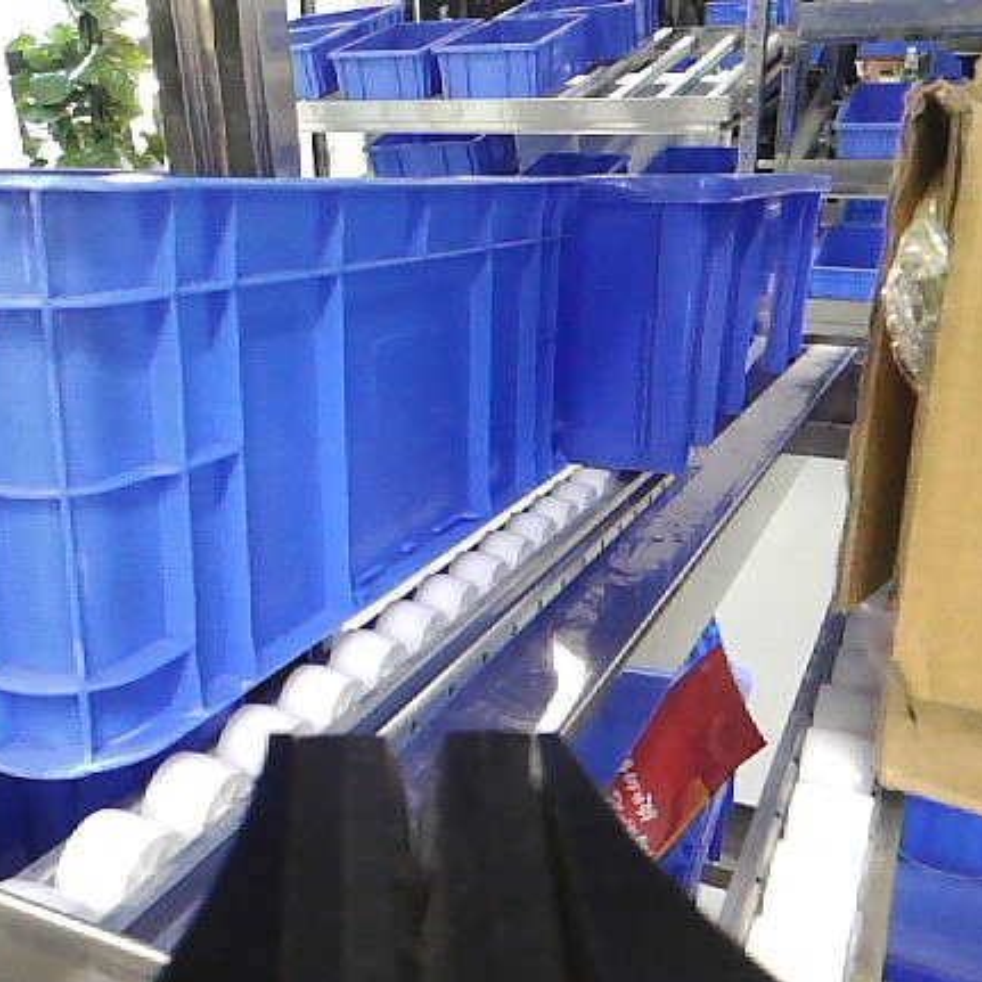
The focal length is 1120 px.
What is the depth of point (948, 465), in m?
0.298
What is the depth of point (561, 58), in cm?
247.6
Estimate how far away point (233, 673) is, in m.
0.365
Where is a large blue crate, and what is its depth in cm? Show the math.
Pixel: (96, 438)
Edges: (128, 176), (128, 762)
Size in the image = 762 − 176 = 586 px
Actual size ≈ 16.0 cm
Distance from the camera = focal length × actual size ÷ size in the image = 1120 × 16.0 ÷ 586 = 30.6 cm
